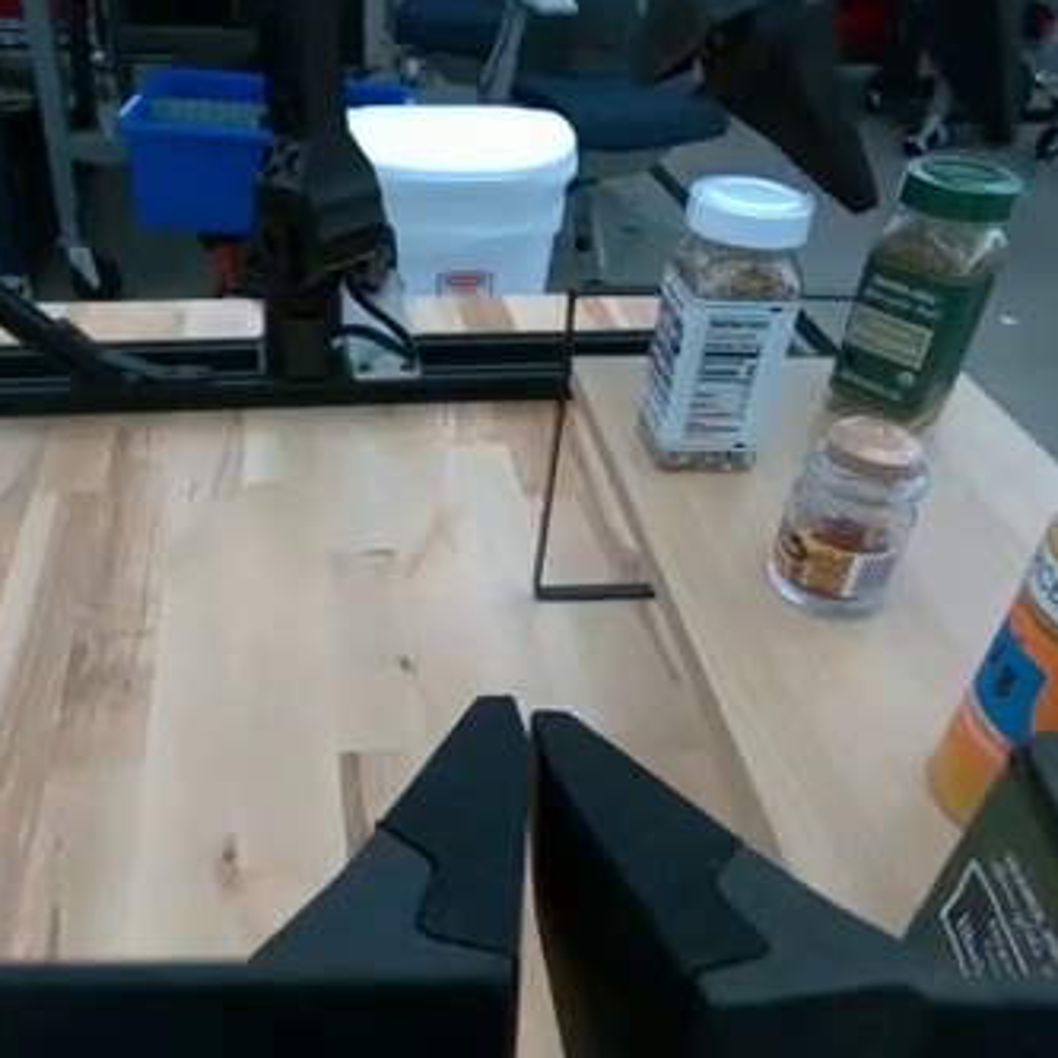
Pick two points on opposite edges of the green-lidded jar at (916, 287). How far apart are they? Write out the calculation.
Actual size ~ 5.0 cm
Edge pixels: (864, 266), (979, 313)
Size in pixels = sqrt((979 - 864)**2 + (313 - 266)**2) = 124 px
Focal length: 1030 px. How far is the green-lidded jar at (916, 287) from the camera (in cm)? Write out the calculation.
Depth = focal length * actual size / size in pixels = 1030 * 5.0 / 124 = 41.5 cm
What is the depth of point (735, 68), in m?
0.378
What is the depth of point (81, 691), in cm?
51.9
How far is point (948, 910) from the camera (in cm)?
22.6
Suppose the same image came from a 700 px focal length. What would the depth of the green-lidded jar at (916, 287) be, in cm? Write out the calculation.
Depth = focal length * actual size / size in pixels = 700 * 5.0 / 124 = 28.2 cm
